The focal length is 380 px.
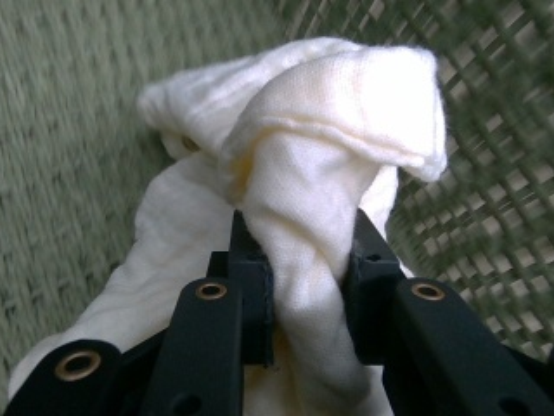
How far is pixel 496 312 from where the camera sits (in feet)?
0.565

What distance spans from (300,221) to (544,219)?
10.7cm

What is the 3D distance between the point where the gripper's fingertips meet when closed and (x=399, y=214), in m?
0.105

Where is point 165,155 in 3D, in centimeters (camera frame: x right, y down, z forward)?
(-5.5, -2.6, 18.3)

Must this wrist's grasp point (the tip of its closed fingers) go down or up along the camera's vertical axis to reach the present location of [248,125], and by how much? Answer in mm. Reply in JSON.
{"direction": "up", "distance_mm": 26}

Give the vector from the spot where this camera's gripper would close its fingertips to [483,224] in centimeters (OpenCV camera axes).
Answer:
(8.1, -0.1, 4.6)

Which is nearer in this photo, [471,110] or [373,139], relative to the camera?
[373,139]

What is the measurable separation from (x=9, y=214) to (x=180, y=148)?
3.08 inches

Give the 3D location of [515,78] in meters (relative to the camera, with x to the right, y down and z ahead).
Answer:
(0.080, -0.043, 0.128)

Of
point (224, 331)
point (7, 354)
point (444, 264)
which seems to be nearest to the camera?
point (224, 331)

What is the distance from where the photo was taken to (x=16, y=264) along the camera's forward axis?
0.151 metres

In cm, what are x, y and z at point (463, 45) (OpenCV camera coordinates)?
(6.8, -5.9, 13.9)

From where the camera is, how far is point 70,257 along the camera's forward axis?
0.157 m

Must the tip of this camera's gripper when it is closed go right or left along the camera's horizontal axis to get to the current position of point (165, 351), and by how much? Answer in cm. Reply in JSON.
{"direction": "left", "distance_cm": 2.2}

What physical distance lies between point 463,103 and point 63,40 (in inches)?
7.50

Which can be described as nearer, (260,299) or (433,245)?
(260,299)

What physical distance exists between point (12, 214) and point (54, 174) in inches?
0.94

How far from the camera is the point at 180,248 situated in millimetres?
142

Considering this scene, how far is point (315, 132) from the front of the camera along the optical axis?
0.256ft

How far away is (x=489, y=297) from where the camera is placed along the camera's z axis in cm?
17.2

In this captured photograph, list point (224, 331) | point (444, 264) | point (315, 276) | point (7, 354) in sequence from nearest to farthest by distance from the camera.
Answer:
point (224, 331), point (315, 276), point (7, 354), point (444, 264)

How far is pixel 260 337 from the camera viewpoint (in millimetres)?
81

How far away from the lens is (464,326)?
63 mm

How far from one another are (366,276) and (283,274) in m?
0.017

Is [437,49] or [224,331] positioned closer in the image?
[224,331]

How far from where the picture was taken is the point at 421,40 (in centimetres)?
15.3

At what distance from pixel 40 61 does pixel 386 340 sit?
199 mm
